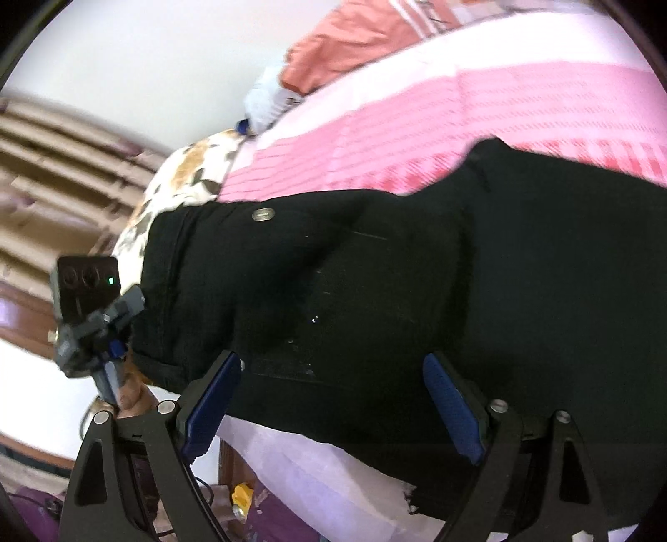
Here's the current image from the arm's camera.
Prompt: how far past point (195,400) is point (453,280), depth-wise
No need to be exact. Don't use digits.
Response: Fifty-nine millimetres.

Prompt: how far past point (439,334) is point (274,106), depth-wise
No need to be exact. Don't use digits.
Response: Three hundred fourteen millimetres.

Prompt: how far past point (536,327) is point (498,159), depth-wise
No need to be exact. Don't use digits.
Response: Twenty-six millimetres.

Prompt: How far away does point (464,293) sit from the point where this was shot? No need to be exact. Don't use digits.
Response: One hundred twenty-nine millimetres.

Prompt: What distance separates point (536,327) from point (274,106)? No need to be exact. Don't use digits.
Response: Five hundred seventy-one millimetres.

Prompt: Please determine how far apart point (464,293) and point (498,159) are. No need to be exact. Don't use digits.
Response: Ninety-five millimetres.

